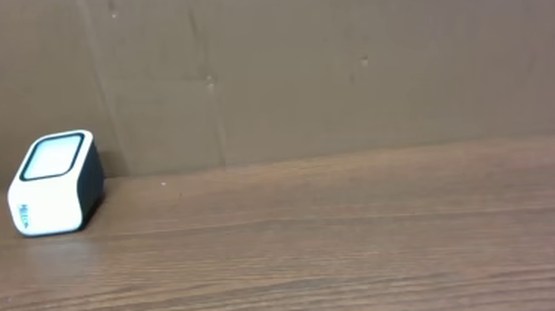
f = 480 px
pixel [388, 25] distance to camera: 57 cm
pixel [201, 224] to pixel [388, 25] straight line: 31 cm
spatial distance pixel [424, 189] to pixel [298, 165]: 16 cm
